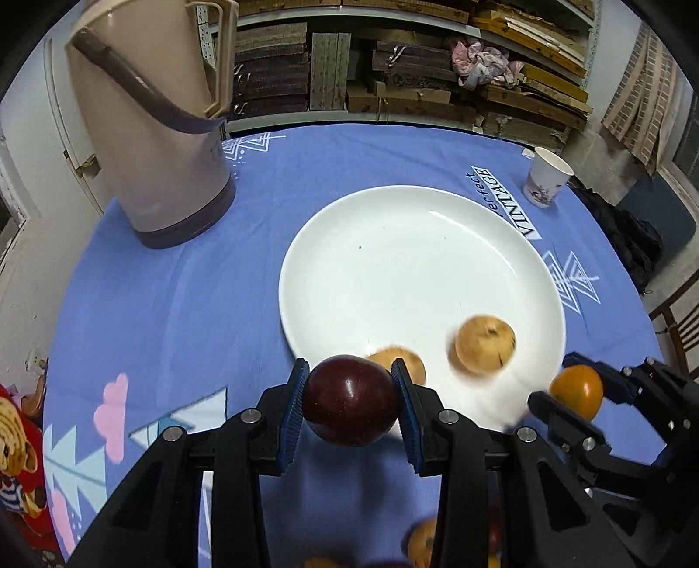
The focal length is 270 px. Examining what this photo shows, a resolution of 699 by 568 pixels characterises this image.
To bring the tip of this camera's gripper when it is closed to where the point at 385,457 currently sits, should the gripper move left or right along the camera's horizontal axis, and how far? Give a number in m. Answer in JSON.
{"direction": "right", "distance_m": 0.025}

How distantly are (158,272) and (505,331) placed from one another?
13.66 inches

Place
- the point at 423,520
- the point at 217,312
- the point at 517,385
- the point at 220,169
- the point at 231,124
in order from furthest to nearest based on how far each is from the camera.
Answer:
the point at 231,124 → the point at 220,169 → the point at 217,312 → the point at 517,385 → the point at 423,520

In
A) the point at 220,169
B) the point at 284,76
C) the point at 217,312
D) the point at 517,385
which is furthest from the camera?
the point at 284,76

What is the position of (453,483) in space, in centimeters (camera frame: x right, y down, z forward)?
(2.5, 4.5, 5.0)

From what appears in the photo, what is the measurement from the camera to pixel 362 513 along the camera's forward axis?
0.474 feet

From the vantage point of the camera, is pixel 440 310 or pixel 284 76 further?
pixel 284 76

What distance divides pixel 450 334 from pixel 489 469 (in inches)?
6.32

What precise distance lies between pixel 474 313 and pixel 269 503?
0.232m

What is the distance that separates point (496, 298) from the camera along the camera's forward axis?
0.237m

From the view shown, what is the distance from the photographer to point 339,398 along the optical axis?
0.090 metres

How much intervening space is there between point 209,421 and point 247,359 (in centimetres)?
6.2

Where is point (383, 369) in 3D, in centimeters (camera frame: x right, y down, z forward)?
(1.3, 2.9, 10.3)

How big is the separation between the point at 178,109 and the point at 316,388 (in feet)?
0.801

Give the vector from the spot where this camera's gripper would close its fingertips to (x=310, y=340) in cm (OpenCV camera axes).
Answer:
(-2.9, -0.4, 6.0)

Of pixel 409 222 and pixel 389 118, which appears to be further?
pixel 389 118

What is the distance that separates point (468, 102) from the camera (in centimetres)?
97.7

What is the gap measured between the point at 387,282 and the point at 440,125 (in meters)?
1.218

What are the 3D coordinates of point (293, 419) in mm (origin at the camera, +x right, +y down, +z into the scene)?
(-20, 42, 84)

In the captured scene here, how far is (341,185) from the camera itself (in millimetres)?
331

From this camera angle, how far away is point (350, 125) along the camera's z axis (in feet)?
1.406

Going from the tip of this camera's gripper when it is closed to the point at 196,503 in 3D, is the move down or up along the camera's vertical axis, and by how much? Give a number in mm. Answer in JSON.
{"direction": "down", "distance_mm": 25}

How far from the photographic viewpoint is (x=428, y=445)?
0.223 feet

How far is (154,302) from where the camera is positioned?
22.9 centimetres

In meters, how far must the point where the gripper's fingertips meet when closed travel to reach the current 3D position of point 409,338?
0.097

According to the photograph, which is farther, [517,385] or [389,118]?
[389,118]

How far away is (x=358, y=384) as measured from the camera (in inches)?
3.63
